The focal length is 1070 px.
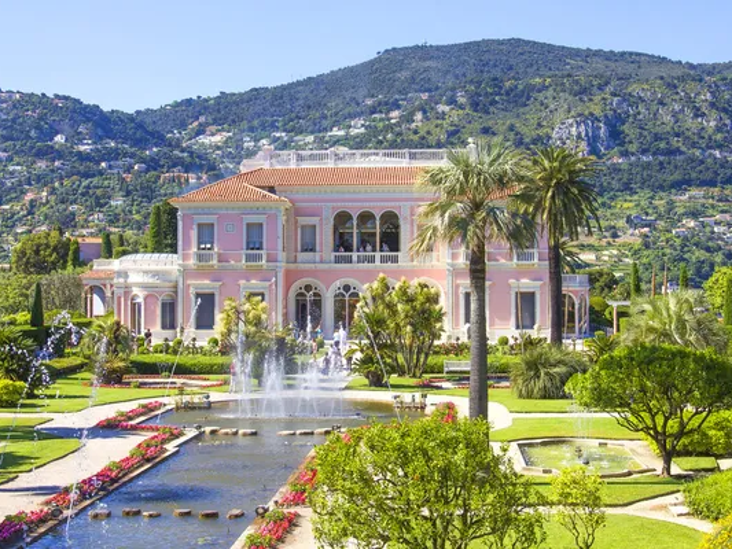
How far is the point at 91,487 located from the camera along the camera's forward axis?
62.3 ft

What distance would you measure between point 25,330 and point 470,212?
25.5 metres

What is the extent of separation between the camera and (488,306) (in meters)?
51.0

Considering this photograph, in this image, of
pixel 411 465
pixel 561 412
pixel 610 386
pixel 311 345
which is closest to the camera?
pixel 411 465

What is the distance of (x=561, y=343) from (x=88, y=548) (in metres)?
22.8

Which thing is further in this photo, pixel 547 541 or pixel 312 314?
pixel 312 314

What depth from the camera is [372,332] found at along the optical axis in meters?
38.4

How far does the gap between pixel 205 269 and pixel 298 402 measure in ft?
68.6

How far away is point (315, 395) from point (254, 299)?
10.2 metres

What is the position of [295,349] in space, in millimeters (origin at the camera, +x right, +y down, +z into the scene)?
(-2686, 2870, 40978)

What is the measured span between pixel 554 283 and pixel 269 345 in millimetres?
10643

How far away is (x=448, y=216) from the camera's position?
20.4m

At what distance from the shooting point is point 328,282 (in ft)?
175

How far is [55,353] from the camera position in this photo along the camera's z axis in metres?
43.5

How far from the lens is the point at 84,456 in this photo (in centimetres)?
2239

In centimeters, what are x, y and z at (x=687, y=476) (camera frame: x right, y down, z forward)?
(603, 380, 2001)

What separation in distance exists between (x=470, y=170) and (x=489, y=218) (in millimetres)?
1011

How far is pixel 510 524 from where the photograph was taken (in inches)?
462

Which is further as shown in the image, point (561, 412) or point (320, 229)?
point (320, 229)

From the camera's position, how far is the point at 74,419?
1104 inches

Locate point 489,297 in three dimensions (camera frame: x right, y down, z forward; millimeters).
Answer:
(5923, 1086, 51169)

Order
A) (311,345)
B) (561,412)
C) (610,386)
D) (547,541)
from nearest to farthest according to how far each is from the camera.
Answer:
(547,541), (610,386), (561,412), (311,345)
